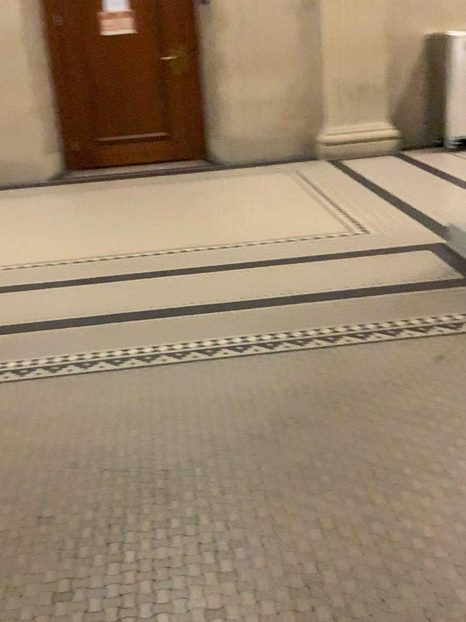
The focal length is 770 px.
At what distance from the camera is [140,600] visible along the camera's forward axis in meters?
1.78

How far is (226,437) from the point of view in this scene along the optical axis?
2.45 m

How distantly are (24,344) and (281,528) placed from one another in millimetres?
1716

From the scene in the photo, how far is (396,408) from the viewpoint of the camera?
256cm

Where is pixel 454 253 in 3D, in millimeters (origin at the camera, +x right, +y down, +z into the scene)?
(1135, -295, 3982)

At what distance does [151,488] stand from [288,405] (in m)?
0.63

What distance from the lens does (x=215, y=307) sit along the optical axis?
356 cm

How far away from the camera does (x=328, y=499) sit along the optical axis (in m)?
2.11

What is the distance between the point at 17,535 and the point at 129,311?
1.67 meters

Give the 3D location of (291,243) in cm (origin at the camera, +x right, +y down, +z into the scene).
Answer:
(34, -39, 443)

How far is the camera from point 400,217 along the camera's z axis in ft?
15.7

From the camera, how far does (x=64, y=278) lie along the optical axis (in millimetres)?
4125

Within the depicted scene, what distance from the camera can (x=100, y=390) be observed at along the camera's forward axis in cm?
283

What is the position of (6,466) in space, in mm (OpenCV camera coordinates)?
(-701, 482, 2372)

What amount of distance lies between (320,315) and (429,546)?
1599 mm

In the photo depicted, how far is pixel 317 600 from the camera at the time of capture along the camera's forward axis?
1.75m
